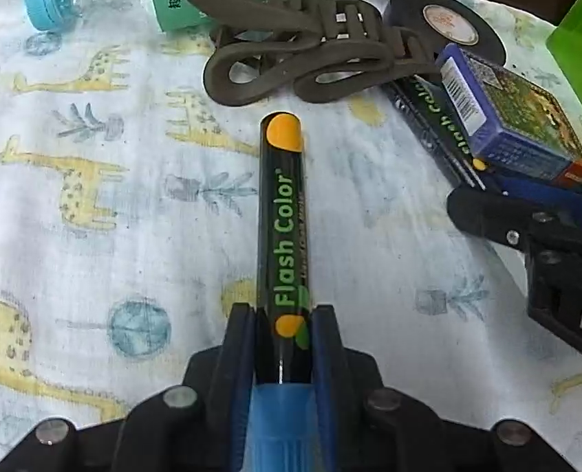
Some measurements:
Point (x=475, y=263) appears at a camera distance of 0.155 meters.
In camera coordinates, point (x=442, y=142) has a depth of 0.166 meters.
The depth at point (x=146, y=121) is 0.152 meters.
The camera is separated from point (x=235, y=189) by 0.147 meters.
Point (x=483, y=257) sits 0.157 meters from the camera.
The camera's distance to point (x=410, y=101) comes out to 0.175 meters.
Seen from the camera, point (x=435, y=117) lies at a depth of 0.170 meters.
